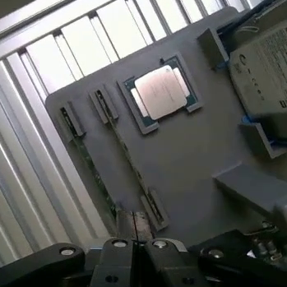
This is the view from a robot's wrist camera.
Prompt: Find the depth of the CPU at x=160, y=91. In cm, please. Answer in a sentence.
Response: That's 30.3 cm.

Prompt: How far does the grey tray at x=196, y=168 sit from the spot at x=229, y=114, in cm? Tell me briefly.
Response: Approximately 6.2 cm.

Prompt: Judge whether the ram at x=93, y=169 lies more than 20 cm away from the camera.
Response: Yes.

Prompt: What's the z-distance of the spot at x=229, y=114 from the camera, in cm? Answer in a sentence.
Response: It's roughly 32.5 cm from the lens.

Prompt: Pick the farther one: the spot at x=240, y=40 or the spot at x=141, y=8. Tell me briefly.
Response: The spot at x=141, y=8, by depth.

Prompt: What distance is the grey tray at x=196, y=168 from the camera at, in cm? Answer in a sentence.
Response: It's roughly 32.6 cm from the lens.

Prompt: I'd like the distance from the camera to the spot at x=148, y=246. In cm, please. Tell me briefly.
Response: Estimated at 11.5 cm.

